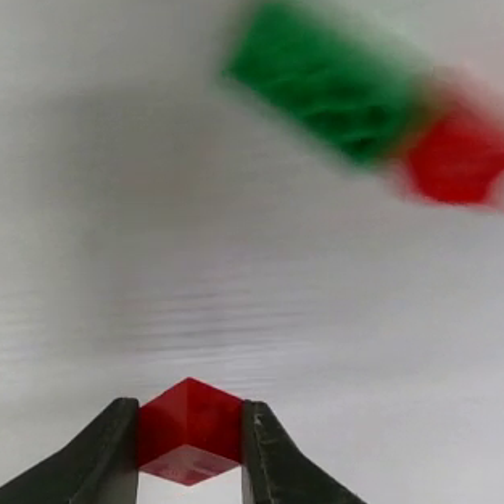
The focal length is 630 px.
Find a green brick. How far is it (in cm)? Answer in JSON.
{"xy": [298, 60], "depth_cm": 10.4}
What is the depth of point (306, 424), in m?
0.213
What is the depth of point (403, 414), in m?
0.213
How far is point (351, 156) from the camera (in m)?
0.112
